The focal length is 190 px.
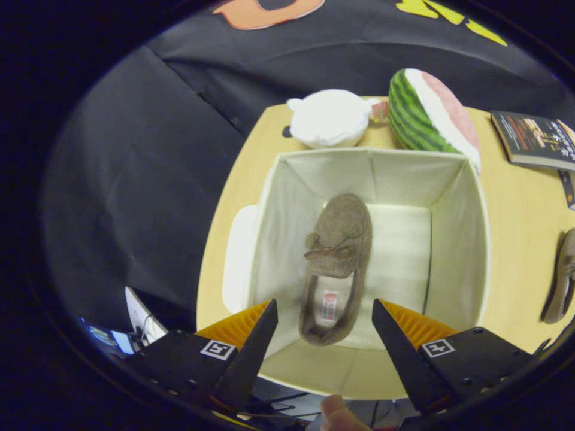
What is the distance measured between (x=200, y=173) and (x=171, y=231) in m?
0.309

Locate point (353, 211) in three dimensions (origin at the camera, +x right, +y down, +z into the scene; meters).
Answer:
(0.087, -0.007, 0.248)

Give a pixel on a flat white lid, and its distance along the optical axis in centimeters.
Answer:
[238, 257], 39.3 centimeters

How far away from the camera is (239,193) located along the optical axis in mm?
460

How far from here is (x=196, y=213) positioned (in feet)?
2.627

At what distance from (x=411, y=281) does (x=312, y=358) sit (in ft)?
0.631

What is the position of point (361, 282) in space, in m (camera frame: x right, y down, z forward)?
(0.083, 0.092, 0.202)

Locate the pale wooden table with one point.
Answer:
(517, 251)

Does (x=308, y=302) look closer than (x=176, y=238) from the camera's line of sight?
Yes

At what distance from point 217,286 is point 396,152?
1.433ft

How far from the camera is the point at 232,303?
1.179 feet

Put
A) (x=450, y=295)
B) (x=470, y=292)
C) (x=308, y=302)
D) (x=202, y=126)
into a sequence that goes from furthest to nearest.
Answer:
(x=202, y=126), (x=308, y=302), (x=450, y=295), (x=470, y=292)

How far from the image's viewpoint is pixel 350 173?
21.1 cm

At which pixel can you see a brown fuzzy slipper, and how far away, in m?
(334,263), 0.221 m

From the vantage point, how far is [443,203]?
18.6cm

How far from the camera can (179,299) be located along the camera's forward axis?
72.6cm

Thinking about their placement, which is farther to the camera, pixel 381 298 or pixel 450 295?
pixel 381 298

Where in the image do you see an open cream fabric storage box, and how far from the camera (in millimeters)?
(460, 239), 131 millimeters

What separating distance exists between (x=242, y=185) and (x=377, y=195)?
12.83 inches

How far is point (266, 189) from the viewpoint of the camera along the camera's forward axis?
19.3cm

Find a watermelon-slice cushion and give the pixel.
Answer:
(430, 114)

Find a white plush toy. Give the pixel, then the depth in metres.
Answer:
(328, 118), 0.294 metres

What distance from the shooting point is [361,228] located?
9.02 inches
